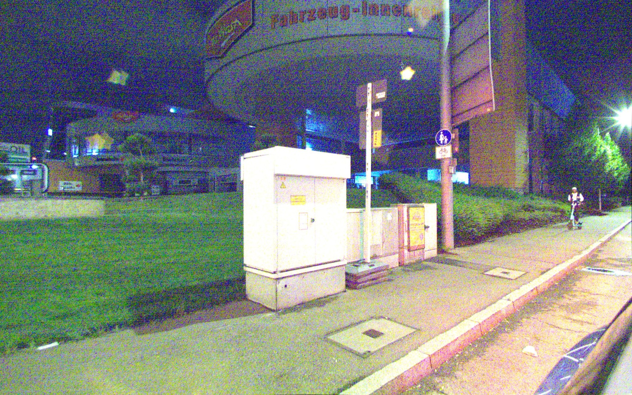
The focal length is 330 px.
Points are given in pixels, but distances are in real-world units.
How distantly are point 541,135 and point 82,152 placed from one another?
68.7 metres

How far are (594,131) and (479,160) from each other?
11.9 metres

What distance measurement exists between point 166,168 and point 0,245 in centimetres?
5839

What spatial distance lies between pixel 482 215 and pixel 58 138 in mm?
64114

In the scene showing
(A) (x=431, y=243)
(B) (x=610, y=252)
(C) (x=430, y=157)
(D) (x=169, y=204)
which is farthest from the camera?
(C) (x=430, y=157)

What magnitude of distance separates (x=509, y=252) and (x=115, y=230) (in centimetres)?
842

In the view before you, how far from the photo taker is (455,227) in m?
9.00

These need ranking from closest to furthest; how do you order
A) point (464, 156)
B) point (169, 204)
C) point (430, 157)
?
point (169, 204) → point (464, 156) → point (430, 157)

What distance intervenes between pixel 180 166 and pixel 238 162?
1250cm

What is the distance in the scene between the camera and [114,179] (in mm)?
58089

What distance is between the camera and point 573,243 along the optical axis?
931cm

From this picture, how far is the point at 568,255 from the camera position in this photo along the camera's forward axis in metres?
7.44

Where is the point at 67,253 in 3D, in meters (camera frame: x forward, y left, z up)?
(4.83, 3.61, -0.85)

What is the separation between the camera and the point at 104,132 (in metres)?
49.1

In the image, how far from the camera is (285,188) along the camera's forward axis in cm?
399

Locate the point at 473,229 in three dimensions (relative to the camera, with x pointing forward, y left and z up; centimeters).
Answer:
(920, -455, -98)

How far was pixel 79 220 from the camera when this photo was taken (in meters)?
6.14

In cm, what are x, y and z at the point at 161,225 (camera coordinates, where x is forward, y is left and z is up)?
(687, 317, -65)

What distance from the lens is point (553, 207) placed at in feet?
65.0

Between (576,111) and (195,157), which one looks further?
(195,157)

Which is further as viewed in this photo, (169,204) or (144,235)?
(169,204)

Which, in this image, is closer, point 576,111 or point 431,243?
point 431,243

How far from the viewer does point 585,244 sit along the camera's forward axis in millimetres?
9058
